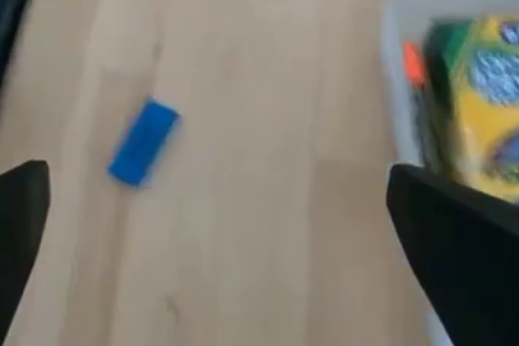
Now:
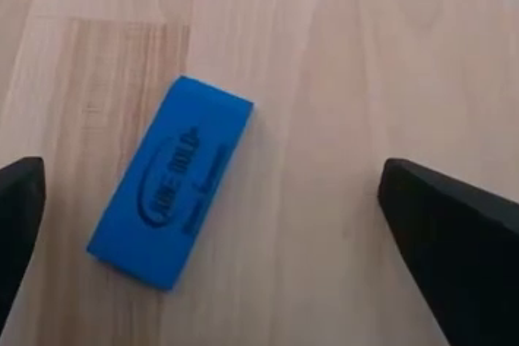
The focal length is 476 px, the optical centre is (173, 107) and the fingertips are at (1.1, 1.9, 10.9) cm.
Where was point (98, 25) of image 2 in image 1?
[114, 74]
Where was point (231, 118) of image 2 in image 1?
[166, 120]
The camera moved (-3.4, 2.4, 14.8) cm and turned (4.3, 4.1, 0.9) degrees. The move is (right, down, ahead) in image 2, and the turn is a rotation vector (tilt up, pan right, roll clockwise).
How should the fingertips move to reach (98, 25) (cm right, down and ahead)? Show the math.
In image 1: (114, 74)
Lens distortion: small
Without the rotation = (114, 74) rotated by (-4.3, -4.1, -0.9) degrees = (79, 111)
Disparity in y = 111 − 25 = 86 px
Pixels from centre = 111 − 107 = 4 px
Depth = (focal length × move down − pixels from centre × move ahead) / disparity = (476 × 2.4 − 4 × 14.8) / 86 = (1142.4 − 59.2) / 86 = 1083.2 / 86 = 12.6 cm
Right of the camera = (x − centre x) × depth / focal length = (98 − 173) × 12.6 / 476 = -2.0 cm
Down from the camera = (y − centre y) × depth / focal length = (25 − 107) × 12.6 / 476 = -2.2 cm
From the fingertips = (right, down, depth) − fingertips = (-2.0, -2.2, 12.6) − (1.1, 1.9, 10.9) = (-3.1, -4.1, 1.7) cm
Between the fingers? no
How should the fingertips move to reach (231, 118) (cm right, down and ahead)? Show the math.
In image 1: (166, 120)
Lens distortion: small
Without the rotation = (166, 120) rotated by (-4.3, -4.1, -0.9) degrees = (132, 156)
Disparity in x = 132 − 231 = -99 px
Pixels from centre = 132 − 173 = -41 px
Depth = (focal length × move right − pixels from centre × move ahead) / disparity = (476 × (-3.4) − (-41) × 14.8) / (-99) = (-1618.4 − (-606.8)) / (-99) = -1011.6 / (-99) = 10.2 cm
Right of the camera = (x − centre x) × depth / focal length = (231 − 173) × 10.2 / 476 = 1.2 cm
Down from the camera = (y − centre y) × depth / focal length = (118 − 107) × 10.2 / 476 = 0.2 cm
From the fingertips = (right, down, depth) − fingertips = (1.2, 0.2, 10.2) − (1.1, 1.9, 10.9) = (0.1, -1.7, -0.7) cm
Between the fingers? maybe
